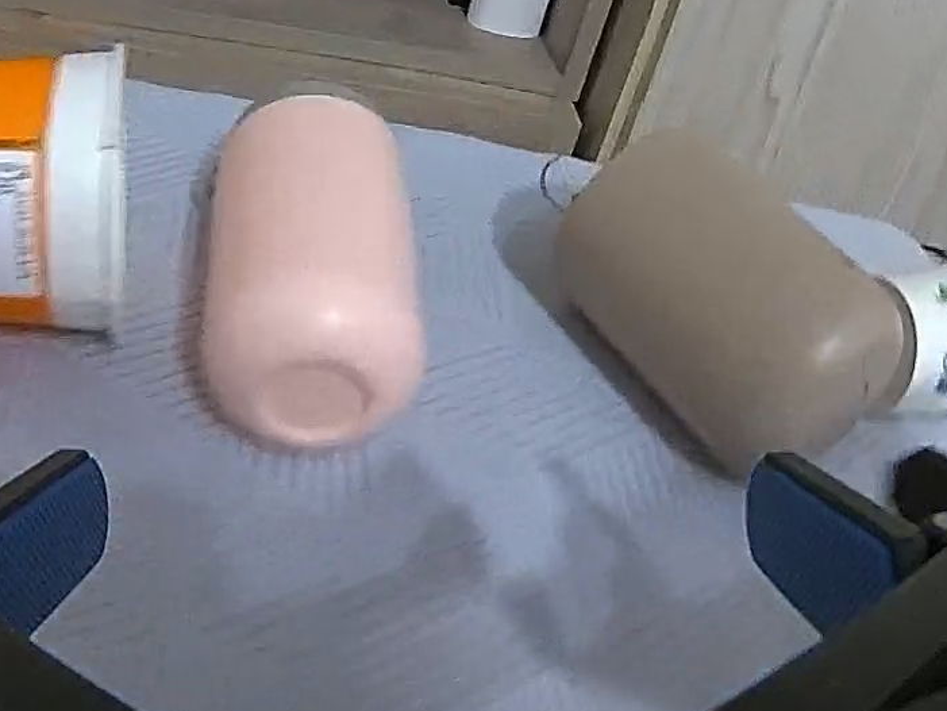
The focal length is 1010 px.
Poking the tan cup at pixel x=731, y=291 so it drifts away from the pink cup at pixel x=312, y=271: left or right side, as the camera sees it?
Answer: Left
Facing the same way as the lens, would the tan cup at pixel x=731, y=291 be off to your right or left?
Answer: Right
